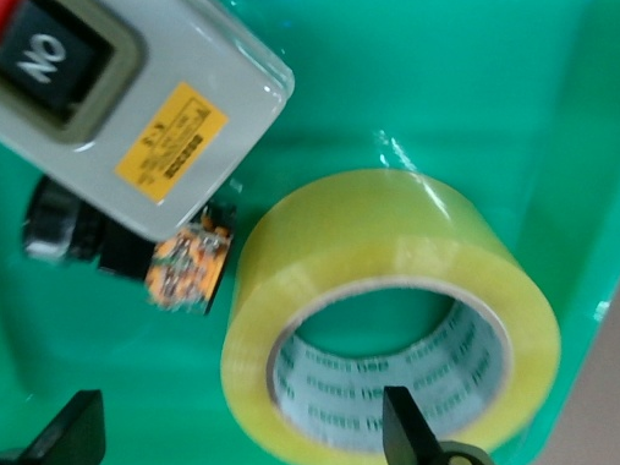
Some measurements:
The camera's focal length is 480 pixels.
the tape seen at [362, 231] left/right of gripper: right
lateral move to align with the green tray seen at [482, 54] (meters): right 0.077
